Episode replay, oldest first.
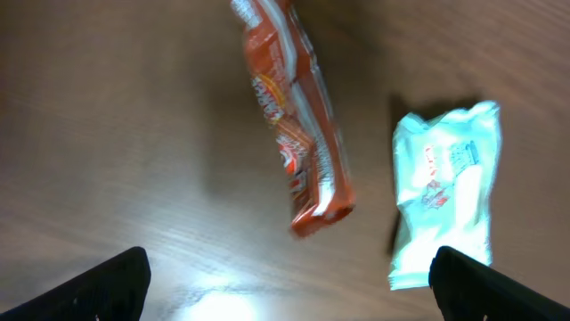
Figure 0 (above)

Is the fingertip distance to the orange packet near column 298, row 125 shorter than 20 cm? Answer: Yep
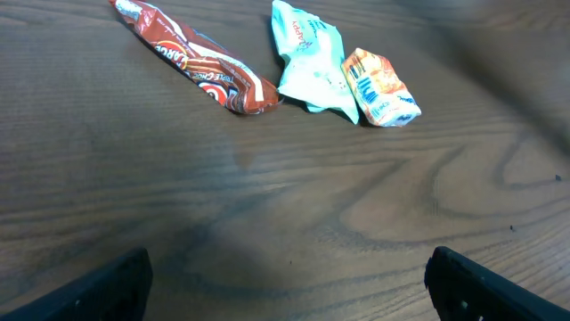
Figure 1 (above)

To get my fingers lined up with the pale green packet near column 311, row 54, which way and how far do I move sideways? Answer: 2.2 cm right
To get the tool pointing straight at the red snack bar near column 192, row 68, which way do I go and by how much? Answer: 7.3 cm left / 3.7 cm up
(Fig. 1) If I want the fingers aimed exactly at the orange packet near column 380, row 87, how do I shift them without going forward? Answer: 8.2 cm right / 1.8 cm up
